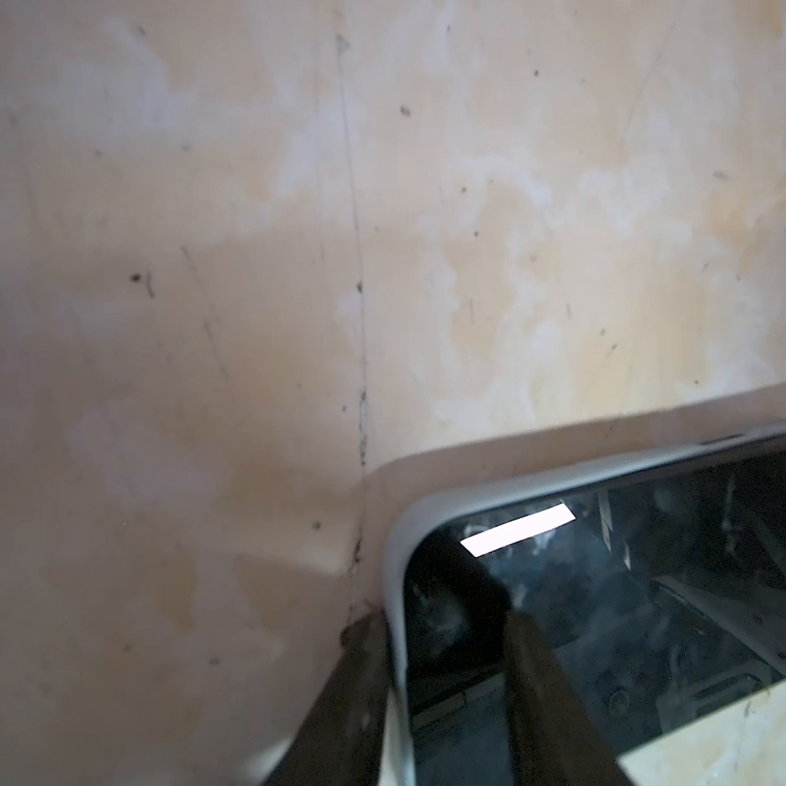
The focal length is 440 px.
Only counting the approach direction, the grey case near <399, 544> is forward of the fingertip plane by 0.8 centimetres.
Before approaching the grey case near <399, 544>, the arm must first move 1.0 centimetres left and 1.9 centimetres up.
